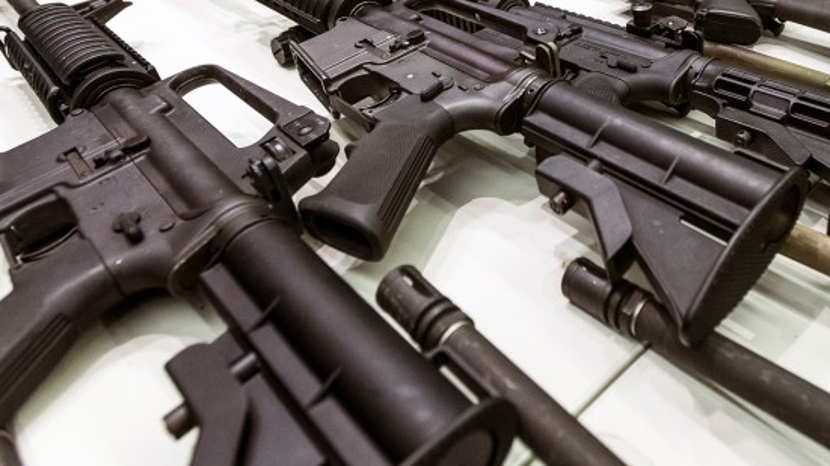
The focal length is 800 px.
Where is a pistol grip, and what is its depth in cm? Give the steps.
Location: (378, 181)
Edge pixels: (328, 243), (438, 106)
Size in pixels = √((438 - 328)² + (243 - 106)²) = 176 px
Physical size ≈ 11.7 cm
Depth = focal length × physical size / size in pixels = 800 × 11.7 / 176 = 53.2 cm
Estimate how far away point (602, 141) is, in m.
0.525
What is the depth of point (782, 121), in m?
0.583
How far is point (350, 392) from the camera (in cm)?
38.1
